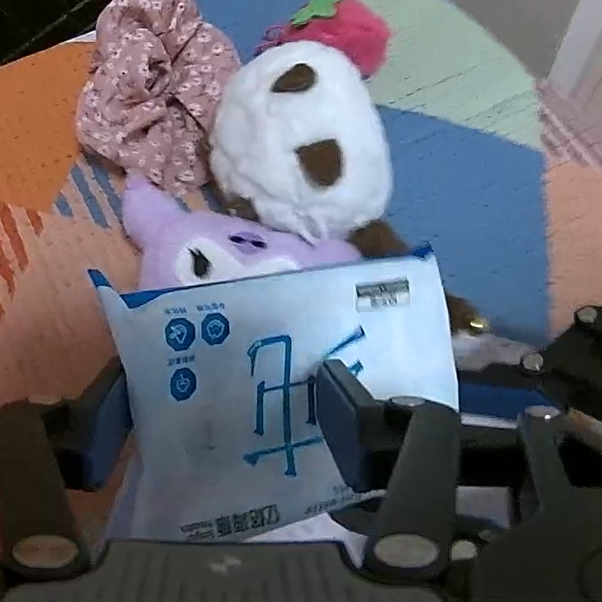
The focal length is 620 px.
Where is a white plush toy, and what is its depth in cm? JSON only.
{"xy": [298, 146], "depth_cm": 23.0}
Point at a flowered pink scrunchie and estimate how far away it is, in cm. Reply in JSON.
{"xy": [162, 68], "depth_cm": 29.6}
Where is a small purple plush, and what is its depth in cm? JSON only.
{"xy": [184, 246], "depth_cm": 23.7}
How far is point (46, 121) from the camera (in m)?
0.33
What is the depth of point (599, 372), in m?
0.16
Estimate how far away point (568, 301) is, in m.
0.26
